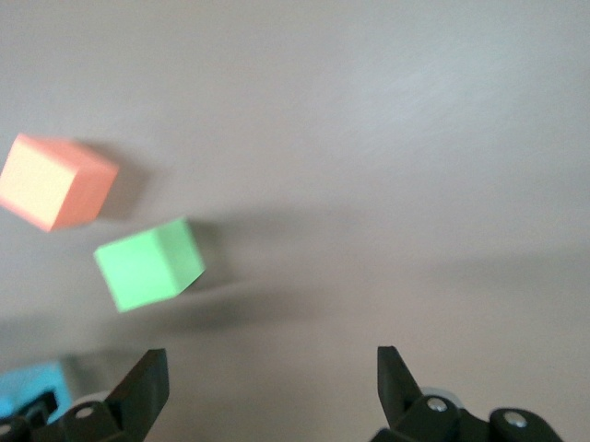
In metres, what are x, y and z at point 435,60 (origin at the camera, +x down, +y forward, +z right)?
(-0.143, 0.312, 0.122)

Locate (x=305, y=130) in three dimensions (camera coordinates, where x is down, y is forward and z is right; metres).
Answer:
(-0.086, 0.333, 0.008)

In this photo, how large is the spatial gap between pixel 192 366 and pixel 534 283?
0.359 m

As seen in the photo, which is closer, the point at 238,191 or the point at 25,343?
the point at 238,191

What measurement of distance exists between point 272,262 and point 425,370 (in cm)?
19.2

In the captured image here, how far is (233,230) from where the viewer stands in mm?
356

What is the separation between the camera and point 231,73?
1.081 ft

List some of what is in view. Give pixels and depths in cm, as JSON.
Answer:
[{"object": "green block", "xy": [148, 264], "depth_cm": 30.3}]

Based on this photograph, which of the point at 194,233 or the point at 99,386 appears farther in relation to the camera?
the point at 99,386

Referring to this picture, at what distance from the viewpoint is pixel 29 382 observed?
14.09 inches

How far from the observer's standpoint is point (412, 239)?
13.46 inches

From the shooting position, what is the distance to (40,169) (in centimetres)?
29.6

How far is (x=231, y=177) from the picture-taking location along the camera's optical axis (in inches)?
13.65

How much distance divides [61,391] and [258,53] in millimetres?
392

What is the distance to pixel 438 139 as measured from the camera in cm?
32.3

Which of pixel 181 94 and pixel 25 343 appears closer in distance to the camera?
pixel 181 94

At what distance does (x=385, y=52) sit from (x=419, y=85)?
0.042 metres

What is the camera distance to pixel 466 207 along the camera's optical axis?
332mm
